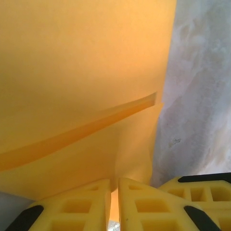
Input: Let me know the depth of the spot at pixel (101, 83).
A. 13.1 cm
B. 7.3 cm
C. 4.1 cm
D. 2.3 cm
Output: B.
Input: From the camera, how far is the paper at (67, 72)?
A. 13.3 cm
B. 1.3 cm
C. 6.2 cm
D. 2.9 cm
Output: C.
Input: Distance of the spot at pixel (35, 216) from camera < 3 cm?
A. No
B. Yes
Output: A.
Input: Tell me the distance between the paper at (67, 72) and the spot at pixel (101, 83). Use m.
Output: 0.015 m
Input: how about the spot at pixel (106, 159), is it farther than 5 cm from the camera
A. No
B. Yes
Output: B.
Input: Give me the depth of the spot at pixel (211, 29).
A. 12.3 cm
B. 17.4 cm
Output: A.
